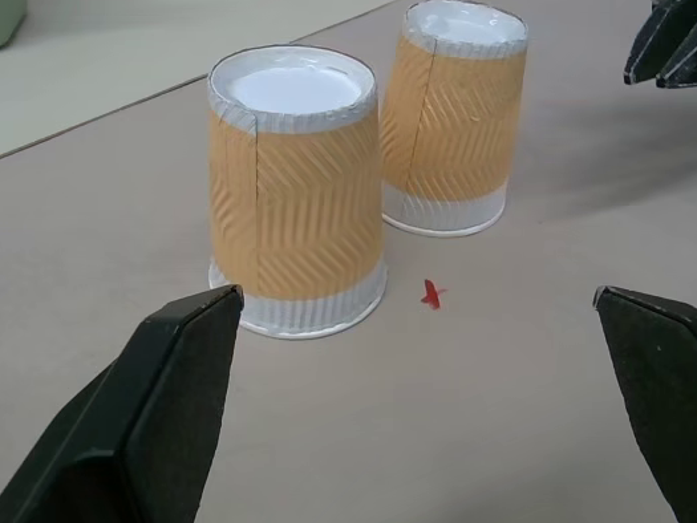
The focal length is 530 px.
### Guess how far the spot at pixel column 371, row 167 is from the lens. [centimeters] Format: JSON
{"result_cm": 18.7}

### what is distance between the spot at pixel column 186, row 279 and the spot at pixel column 280, row 69
[centimeters] Format: JSON
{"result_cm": 9.8}

### In this picture, how far from the camera is the spot at pixel column 280, row 69 in centimeters? Format: JSON
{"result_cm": 18.1}

### Between the spot at pixel column 371, row 167 and the spot at pixel column 429, row 179, how far is it in centimeters? Format: JSON
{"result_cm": 6.0}

### Tell me which of the spot at pixel column 429, row 179 and the spot at pixel column 219, row 207 is more distant from the lens. Format: JSON
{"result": "spot at pixel column 429, row 179"}

### Tell me how far into the scene the spot at pixel column 432, row 179 sits, measured from the camera. [centimeters] Format: JSON
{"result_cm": 23.9}

### So how far away from us is the spot at pixel column 186, row 279 in this picture in centimeters? Format: JSON
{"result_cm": 22.7}

### From the spot at pixel column 219, row 207, how far is the spot at pixel column 432, row 179 in centimeters? Format: JSON
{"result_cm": 10.0}

